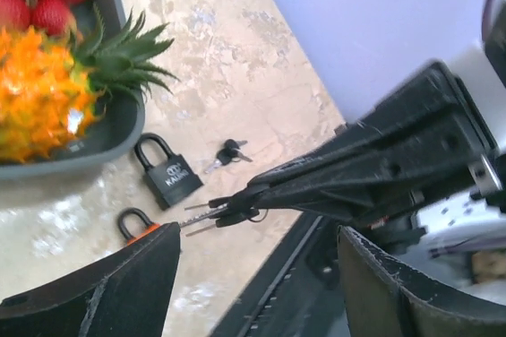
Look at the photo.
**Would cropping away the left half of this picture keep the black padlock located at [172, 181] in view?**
No

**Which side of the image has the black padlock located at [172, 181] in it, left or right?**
Left

